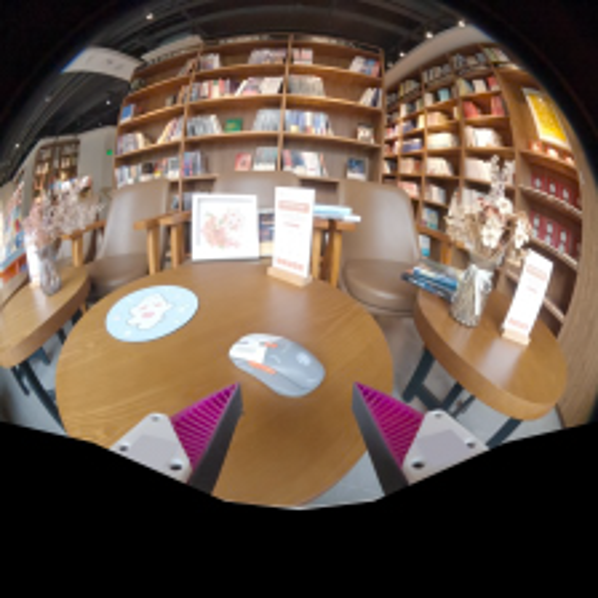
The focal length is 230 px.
[request] width of the mouse seen at column 284, row 367, in meters? Round it.
[reply] 0.06 meters
[request] Where along the depth axis is the framed picture card seen at column 222, row 228, counting from the camera, in meters? Round it.
[reply] 0.92 meters
[request] Is it the propped sign card seen at column 294, row 206 or the mouse seen at column 284, row 367 that's closer to the camera?
[reply] the mouse
[request] Tell me how far it is between the propped sign card seen at column 294, row 206 and the framed picture card seen at column 222, row 228. Measure in meters. Round it.
[reply] 0.55 meters
